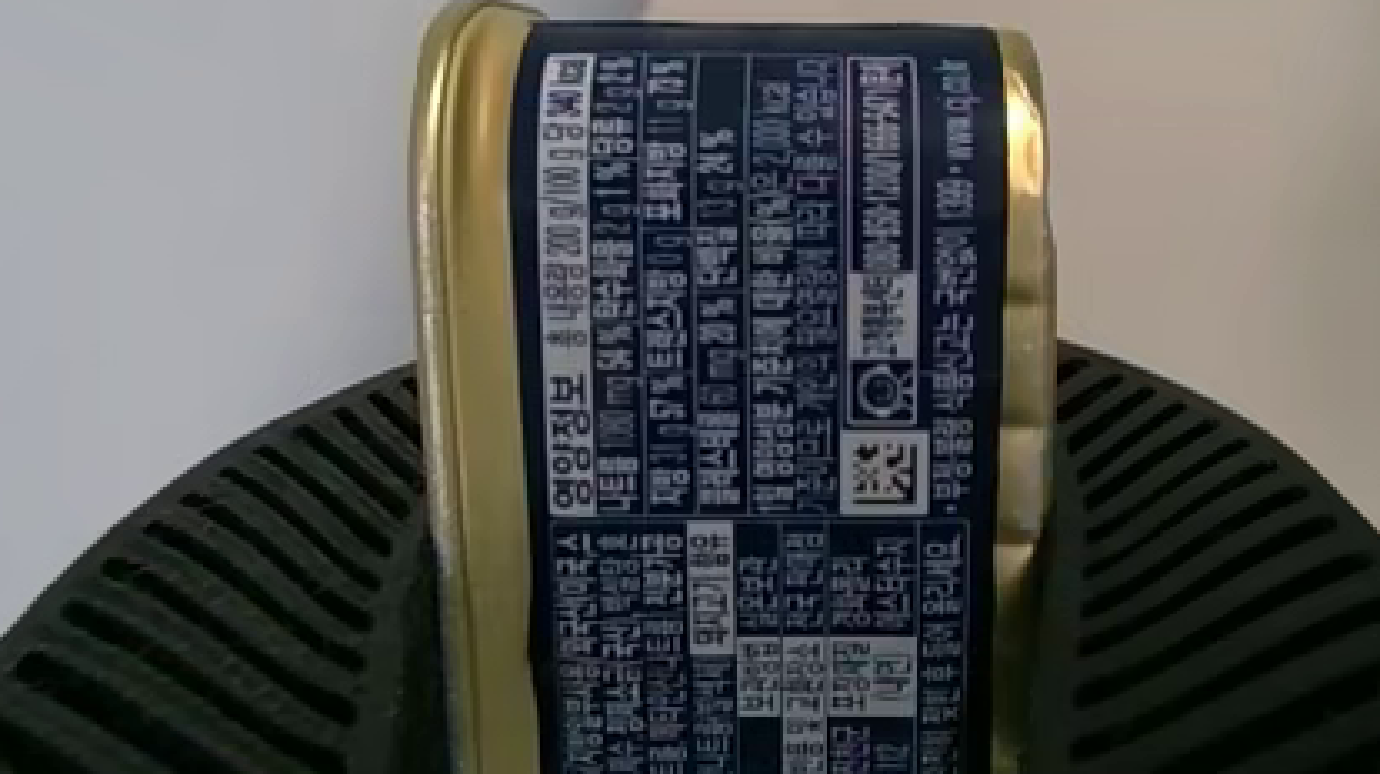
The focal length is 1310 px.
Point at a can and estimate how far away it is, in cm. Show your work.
Position in the image: (735, 261)
Edges: (436, 525), (1049, 501)
Size in pixels = sqrt((1049 - 436)^2 + (525 - 501)^2) = 613 px
Actual size: about 4.7 cm
Depth = focal length * actual size / size in pixels = 1310 * 4.7 / 613 = 10.0 cm
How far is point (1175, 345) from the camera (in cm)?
41.2
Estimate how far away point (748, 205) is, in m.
0.10
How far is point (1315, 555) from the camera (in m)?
0.10
